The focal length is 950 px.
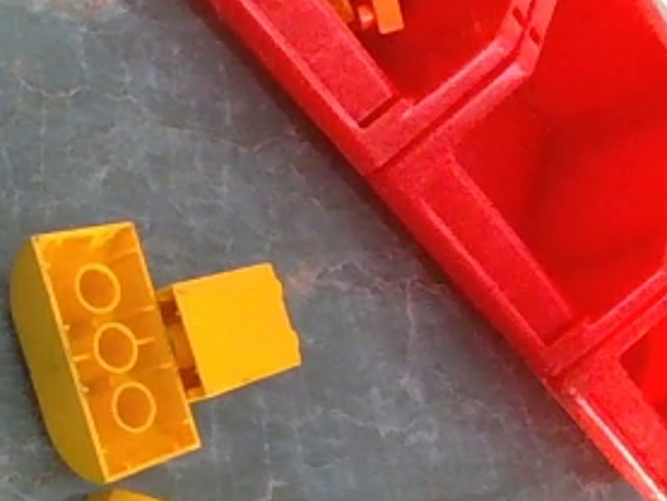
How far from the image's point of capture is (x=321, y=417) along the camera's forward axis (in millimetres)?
324

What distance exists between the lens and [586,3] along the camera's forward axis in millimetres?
449

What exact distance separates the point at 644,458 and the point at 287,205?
0.20 meters

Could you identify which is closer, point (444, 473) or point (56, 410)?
point (56, 410)

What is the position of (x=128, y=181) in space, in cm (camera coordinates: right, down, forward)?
(-6.2, -2.0, 29.2)

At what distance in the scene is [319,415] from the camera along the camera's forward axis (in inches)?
12.74

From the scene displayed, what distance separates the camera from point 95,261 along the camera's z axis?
25.5 cm

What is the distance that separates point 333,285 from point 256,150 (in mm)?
56

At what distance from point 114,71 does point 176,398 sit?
10.9 centimetres

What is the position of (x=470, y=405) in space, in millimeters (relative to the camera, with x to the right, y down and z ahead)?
(57, 65, 390)

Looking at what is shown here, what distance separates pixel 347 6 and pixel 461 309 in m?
0.13

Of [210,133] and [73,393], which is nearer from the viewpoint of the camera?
[73,393]

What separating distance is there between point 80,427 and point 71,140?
0.296ft

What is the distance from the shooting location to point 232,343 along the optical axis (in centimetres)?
26.3

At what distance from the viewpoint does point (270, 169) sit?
1.116 ft

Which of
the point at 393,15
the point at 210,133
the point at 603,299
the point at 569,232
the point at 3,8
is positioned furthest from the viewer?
the point at 569,232

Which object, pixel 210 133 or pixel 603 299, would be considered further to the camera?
pixel 603 299

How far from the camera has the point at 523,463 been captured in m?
0.41

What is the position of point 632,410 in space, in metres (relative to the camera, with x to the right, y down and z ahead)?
(0.130, 0.070, 0.404)

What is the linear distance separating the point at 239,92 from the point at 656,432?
23.5 cm

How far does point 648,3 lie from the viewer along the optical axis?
446 millimetres

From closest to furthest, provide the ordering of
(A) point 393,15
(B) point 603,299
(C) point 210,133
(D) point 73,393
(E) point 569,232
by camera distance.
(D) point 73,393 → (C) point 210,133 → (A) point 393,15 → (B) point 603,299 → (E) point 569,232

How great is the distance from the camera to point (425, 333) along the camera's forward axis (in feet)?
1.24
